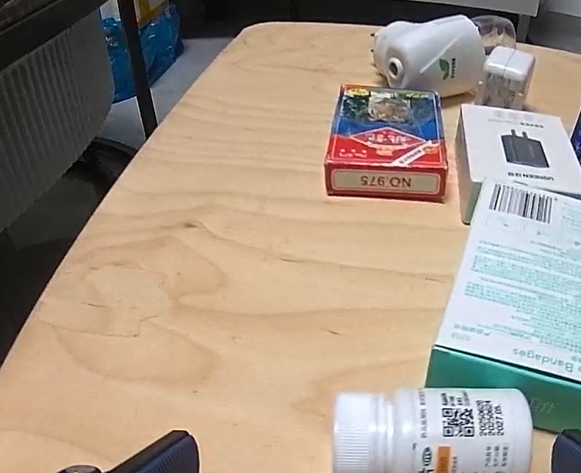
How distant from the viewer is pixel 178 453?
11.9 centimetres

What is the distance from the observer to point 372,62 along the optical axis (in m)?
0.367

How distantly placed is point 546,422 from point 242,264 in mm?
131

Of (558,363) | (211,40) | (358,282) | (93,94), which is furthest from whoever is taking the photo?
(211,40)

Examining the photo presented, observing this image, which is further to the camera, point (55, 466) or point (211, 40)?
point (211, 40)

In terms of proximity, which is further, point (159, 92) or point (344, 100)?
point (159, 92)

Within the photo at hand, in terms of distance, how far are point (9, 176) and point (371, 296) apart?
1.366 feet

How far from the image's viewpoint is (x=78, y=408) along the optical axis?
174 mm

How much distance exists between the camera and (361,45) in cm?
39.1

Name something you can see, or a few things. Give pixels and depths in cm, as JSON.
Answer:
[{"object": "white pill bottle", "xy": [432, 441], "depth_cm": 12.8}, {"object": "wooden table", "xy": [203, 278], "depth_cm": 21.8}, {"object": "red playing-card pack", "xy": [385, 148], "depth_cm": 24.7}, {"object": "white charger box", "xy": [516, 151], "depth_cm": 23.1}, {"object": "teal adhesive-bandage box", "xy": [548, 310], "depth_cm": 15.5}]

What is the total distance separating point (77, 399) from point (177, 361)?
3.9 centimetres

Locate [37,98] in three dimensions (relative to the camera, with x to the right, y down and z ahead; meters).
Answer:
(-0.250, -0.139, 0.488)

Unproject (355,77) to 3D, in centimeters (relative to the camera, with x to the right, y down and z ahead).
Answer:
(4.0, -10.5, 34.9)

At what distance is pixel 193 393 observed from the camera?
17.6cm

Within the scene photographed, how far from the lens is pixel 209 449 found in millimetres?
160

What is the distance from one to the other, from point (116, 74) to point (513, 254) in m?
1.098

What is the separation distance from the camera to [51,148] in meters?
0.524

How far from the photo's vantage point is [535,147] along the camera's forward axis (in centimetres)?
23.4
